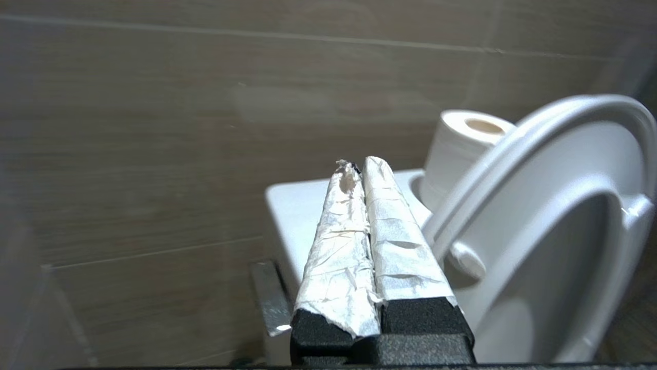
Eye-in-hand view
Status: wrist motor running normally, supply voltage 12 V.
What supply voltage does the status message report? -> 12 V
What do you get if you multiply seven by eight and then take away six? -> Seven times eight is 56, and taking away six leaves 50.
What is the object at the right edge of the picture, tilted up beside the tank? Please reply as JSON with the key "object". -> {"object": "toilet seat"}
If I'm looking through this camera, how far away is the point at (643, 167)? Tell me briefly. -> Approximately 29.8 centimetres.
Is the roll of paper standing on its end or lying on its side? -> Standing on its end
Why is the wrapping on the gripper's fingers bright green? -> The wrapping on the gripper's fingers is actually white, not green.
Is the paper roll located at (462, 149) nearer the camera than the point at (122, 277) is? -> Yes
